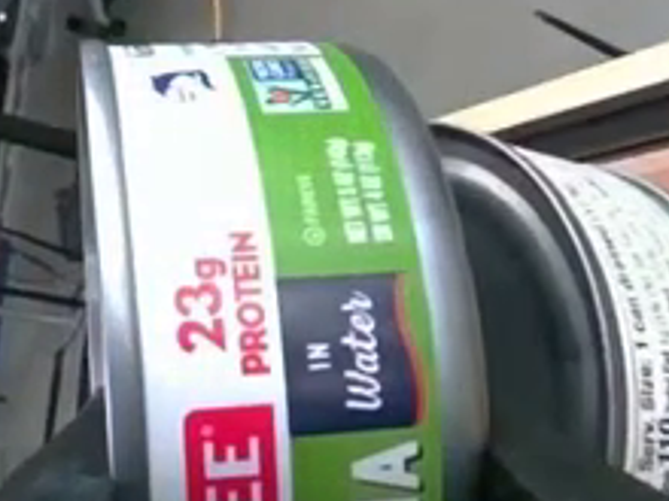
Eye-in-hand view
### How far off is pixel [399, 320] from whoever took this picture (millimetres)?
89 millimetres

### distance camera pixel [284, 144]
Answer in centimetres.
9.4 centimetres

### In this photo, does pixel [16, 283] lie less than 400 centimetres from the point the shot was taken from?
yes

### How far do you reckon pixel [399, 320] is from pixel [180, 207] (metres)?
0.022 metres

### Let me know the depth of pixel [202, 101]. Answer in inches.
3.8 inches

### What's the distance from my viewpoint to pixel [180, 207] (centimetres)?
8.8 centimetres

